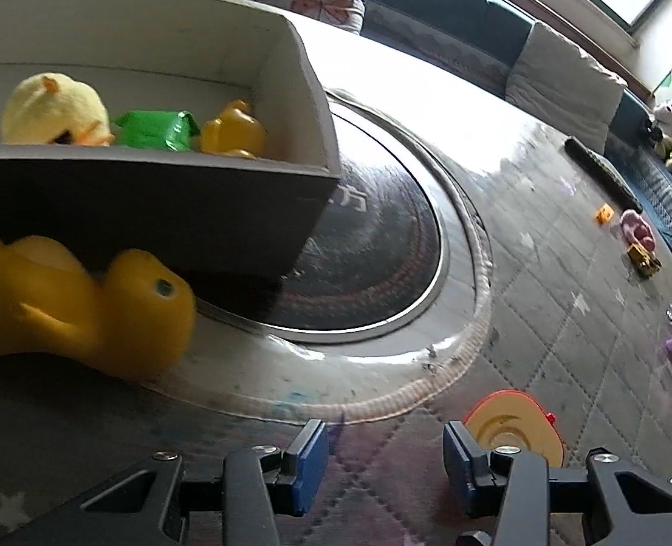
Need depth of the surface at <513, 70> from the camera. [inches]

70 inches

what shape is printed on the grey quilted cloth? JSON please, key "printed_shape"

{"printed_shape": "star"}

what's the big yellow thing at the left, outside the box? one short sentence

It looks like a yellow toy duck.

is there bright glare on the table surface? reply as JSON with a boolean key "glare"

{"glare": true}

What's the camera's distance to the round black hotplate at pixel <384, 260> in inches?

11 inches

